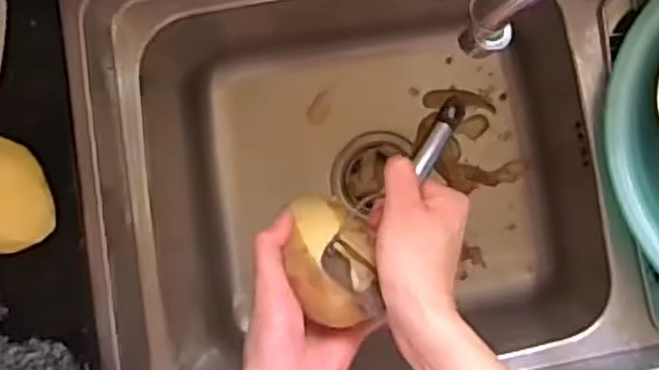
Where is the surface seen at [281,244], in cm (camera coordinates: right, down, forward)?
(-2.8, 3.8, 51.1)

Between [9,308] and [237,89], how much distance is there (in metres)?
0.322

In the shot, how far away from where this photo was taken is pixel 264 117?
2.765 ft

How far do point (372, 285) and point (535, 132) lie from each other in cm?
38.3

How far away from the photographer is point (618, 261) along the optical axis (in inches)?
25.25

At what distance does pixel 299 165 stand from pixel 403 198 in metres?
0.360

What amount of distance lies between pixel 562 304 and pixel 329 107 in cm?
34.0

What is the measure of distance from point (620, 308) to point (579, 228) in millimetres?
153

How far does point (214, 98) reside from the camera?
2.717ft

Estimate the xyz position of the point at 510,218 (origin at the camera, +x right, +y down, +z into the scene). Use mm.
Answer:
(217, 40, 853)

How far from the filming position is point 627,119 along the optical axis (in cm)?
61.8

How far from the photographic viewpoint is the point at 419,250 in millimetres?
486

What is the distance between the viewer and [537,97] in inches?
31.22

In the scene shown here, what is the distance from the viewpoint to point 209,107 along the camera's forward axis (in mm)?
827

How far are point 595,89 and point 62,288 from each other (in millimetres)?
474

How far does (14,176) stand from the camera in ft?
1.927

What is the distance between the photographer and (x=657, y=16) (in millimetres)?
603

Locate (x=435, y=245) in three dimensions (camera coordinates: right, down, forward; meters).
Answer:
(0.072, 0.039, 0.489)
